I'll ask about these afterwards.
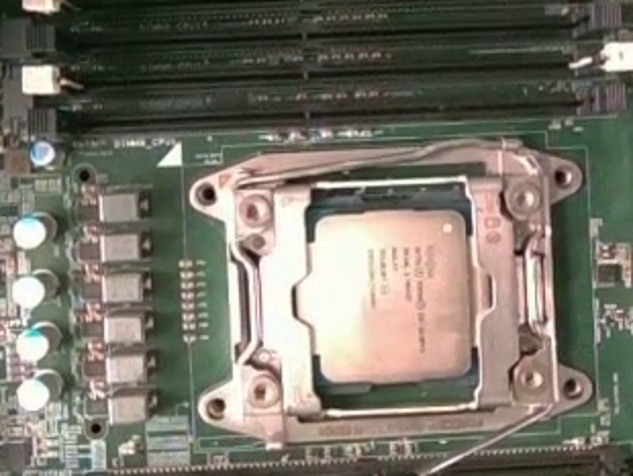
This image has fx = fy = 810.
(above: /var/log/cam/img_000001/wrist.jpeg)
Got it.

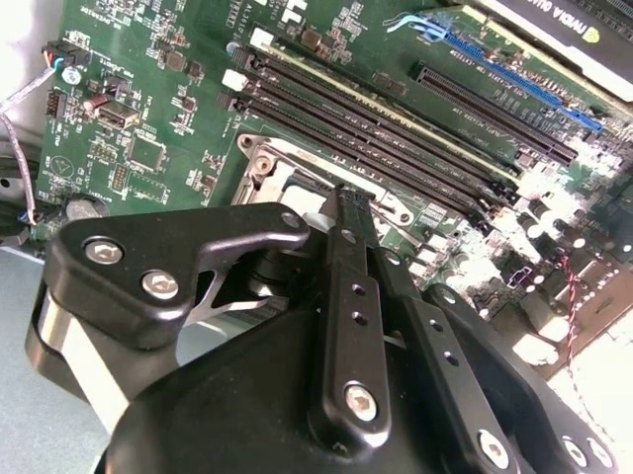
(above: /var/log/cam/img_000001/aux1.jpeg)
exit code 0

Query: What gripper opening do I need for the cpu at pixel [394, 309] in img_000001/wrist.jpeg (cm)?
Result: ~4.5 centimeters
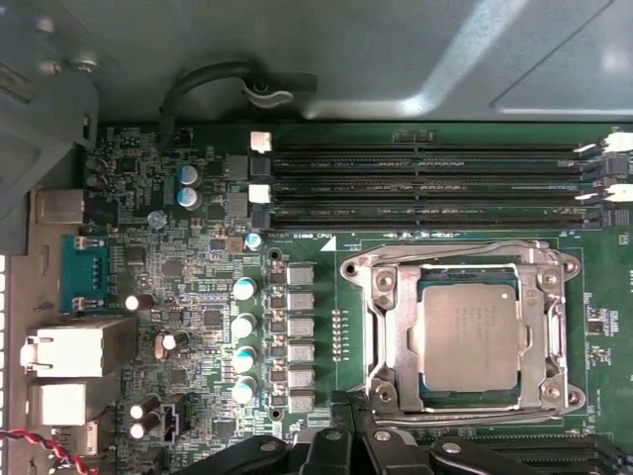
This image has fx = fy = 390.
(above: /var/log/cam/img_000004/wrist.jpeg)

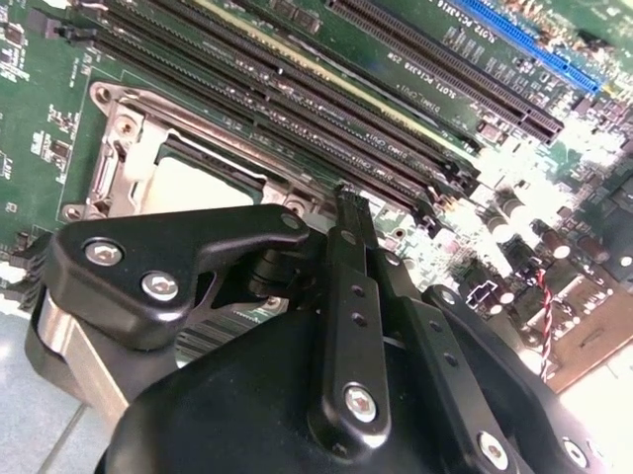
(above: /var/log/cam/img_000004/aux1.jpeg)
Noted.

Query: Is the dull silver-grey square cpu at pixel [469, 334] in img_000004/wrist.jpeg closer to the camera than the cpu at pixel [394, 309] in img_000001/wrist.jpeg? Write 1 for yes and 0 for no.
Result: 1
